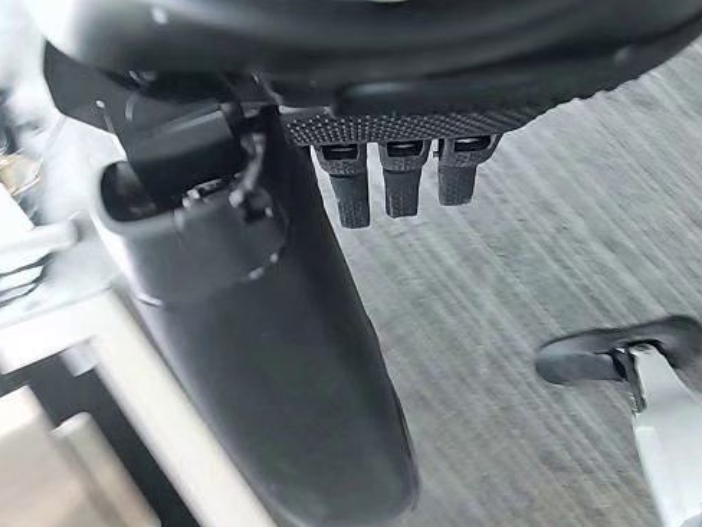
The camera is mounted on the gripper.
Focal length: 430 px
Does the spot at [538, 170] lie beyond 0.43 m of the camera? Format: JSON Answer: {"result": true}
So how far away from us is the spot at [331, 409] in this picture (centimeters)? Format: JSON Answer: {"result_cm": 8.4}
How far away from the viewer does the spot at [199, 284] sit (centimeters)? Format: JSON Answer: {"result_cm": 6.8}
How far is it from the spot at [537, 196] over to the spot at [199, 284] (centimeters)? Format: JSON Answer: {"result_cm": 59.8}
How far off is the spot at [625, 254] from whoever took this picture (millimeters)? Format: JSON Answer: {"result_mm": 567}
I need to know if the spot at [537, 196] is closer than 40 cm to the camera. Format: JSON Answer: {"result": false}
